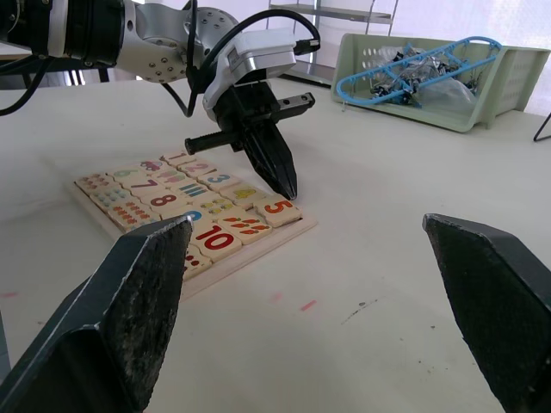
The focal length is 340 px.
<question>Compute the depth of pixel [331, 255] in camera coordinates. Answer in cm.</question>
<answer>It's 23.3 cm away.</answer>
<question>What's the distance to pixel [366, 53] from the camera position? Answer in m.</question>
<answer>0.621 m, roughly.</answer>
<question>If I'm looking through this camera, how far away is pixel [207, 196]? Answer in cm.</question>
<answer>Pixel [207, 196] sits about 28.8 cm away.</answer>
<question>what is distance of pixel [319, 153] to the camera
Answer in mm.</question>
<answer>Somewhere near 391 mm.</answer>
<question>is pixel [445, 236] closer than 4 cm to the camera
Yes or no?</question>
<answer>no</answer>
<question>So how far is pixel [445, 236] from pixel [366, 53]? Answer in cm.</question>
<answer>About 61.8 cm, straight-line.</answer>
